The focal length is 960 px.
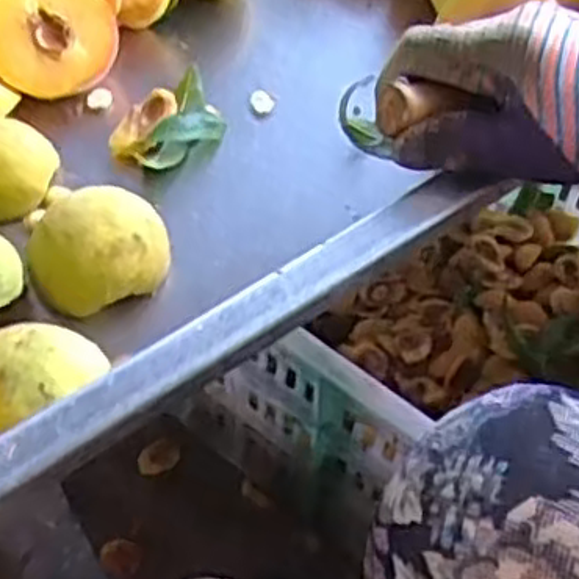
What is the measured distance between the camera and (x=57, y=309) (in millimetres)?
450

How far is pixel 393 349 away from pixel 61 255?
426 mm

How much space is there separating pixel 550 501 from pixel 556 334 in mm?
454

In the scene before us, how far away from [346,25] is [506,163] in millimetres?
191

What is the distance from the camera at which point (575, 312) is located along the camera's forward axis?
0.76m

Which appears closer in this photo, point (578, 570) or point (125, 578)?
point (578, 570)

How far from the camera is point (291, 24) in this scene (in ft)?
1.84

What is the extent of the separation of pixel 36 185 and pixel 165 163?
6.4cm

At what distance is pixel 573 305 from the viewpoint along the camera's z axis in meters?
0.77

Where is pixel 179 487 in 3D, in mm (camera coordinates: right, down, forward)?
(-98, 176, 853)

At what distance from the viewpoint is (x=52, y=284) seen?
0.44 meters

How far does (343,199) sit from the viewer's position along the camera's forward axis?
49.4 centimetres

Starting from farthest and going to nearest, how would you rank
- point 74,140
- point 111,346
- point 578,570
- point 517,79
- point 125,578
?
point 125,578, point 74,140, point 111,346, point 517,79, point 578,570

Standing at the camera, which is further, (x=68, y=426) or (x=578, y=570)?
(x=68, y=426)

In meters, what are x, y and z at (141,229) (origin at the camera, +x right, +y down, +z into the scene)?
(-0.069, -0.028, 0.450)

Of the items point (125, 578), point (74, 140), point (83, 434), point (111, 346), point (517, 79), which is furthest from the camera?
point (125, 578)

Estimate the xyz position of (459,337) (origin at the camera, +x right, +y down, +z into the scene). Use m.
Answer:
(0.142, 0.040, 0.797)

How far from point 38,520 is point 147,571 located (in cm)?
32.9

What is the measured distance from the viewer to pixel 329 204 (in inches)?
19.38

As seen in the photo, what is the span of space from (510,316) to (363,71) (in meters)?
0.30

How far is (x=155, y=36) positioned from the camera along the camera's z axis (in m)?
0.56

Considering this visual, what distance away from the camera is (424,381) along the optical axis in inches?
30.45

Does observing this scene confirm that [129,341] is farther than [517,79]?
Yes
